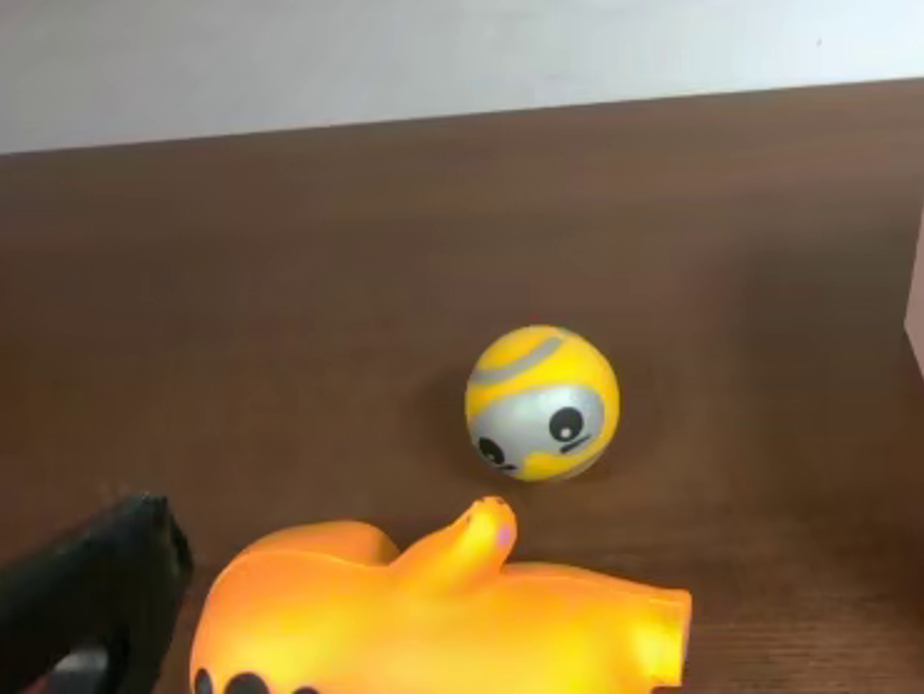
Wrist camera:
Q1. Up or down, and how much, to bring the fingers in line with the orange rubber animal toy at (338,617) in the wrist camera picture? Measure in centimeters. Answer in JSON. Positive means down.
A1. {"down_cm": 10.4}

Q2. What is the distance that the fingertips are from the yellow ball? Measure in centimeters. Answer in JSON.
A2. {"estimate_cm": 20.0}

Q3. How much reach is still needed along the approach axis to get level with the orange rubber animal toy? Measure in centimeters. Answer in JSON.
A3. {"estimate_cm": 7.3}

